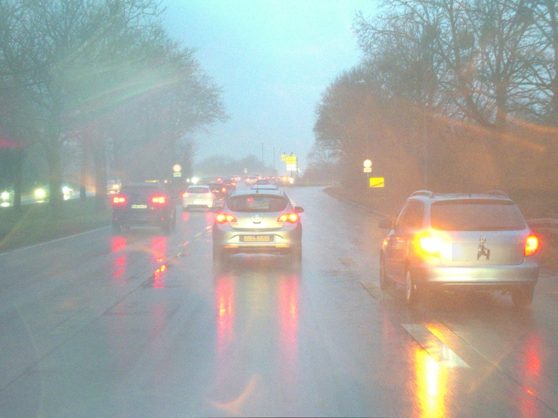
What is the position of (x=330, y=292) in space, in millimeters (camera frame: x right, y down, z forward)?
(945, 1506, 21766)

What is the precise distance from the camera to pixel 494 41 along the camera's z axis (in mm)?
21533

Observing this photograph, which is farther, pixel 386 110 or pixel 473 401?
pixel 386 110

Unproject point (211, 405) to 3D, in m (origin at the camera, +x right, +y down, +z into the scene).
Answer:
(-1.20, 3.51, 21.43)

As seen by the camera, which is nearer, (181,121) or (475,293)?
(475,293)

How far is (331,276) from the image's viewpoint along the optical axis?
2182cm

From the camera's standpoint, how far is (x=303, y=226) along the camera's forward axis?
72.9 feet

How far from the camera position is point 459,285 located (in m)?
14.2

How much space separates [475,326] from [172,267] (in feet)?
28.4

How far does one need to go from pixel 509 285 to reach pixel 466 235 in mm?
773

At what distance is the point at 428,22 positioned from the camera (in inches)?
846

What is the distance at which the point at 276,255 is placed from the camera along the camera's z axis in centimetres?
2253

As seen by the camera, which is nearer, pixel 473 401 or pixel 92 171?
pixel 473 401

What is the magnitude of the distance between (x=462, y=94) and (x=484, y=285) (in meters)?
8.07

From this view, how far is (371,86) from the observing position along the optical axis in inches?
850

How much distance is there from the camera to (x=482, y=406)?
14190 mm

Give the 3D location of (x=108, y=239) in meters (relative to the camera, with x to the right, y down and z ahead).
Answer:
(-3.09, 0.54, 21.67)

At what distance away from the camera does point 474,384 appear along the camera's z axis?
1423 cm

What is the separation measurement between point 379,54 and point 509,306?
839cm

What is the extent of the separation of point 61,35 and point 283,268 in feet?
19.2

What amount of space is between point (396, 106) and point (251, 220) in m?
3.42
